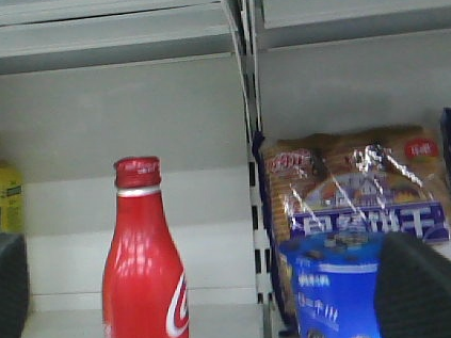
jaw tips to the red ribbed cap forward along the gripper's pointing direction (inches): 7.4
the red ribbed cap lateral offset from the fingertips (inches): 1.5 to the left
